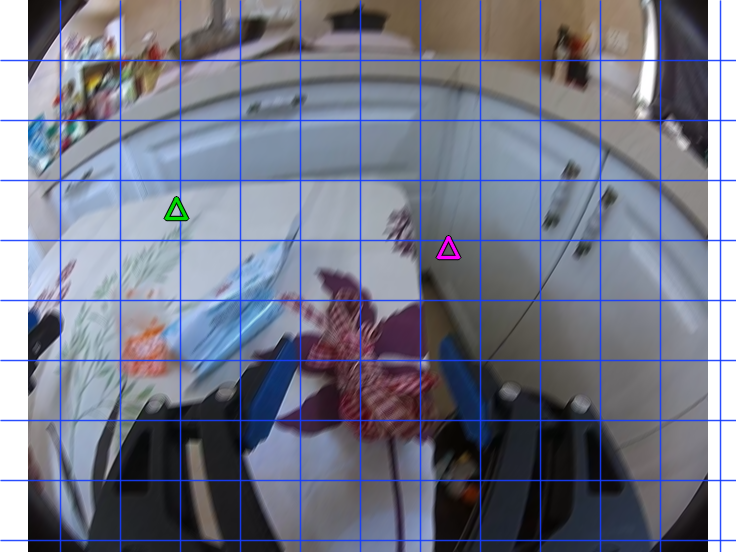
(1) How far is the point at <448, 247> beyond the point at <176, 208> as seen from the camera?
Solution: About 47.9 cm further away.
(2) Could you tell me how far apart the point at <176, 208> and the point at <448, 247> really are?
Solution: Looks like 69.4 cm.
